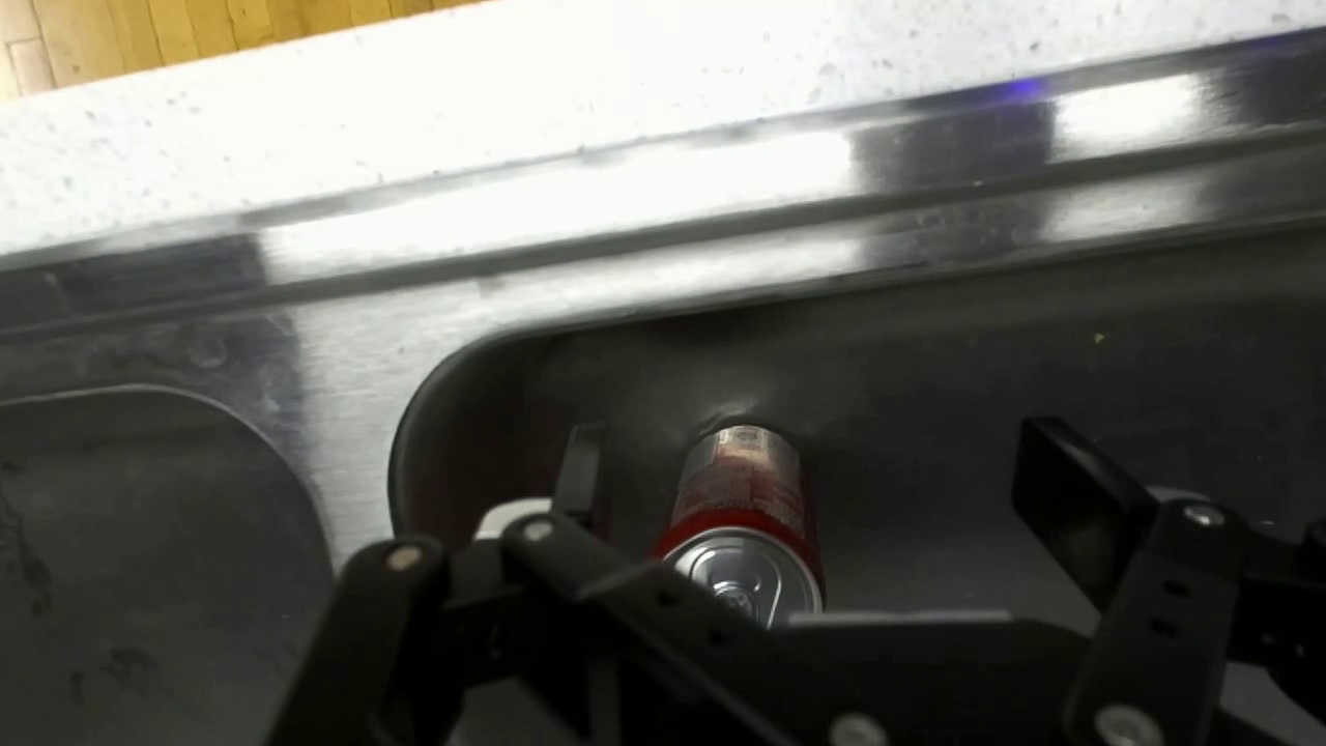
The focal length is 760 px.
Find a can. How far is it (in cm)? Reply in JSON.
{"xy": [739, 537], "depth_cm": 23.1}
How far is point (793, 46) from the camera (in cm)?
17.8
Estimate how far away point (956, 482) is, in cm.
32.3
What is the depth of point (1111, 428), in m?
0.310
